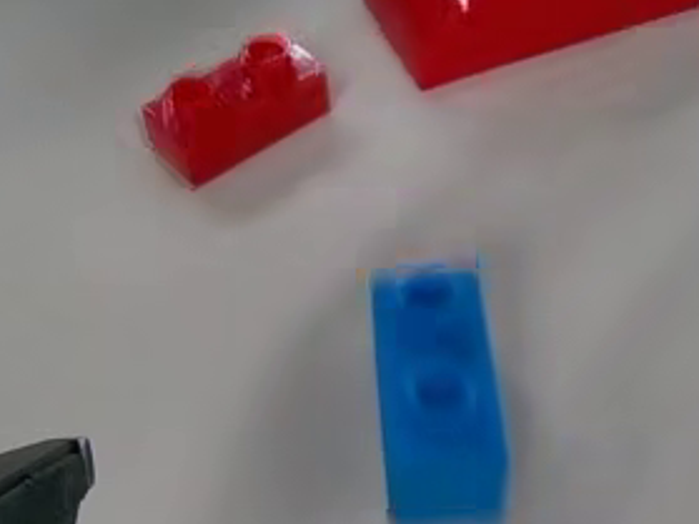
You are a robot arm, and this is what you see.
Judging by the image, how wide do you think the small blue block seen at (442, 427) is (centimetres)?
1.7 centimeters

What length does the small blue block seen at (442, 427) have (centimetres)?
4.0 centimeters

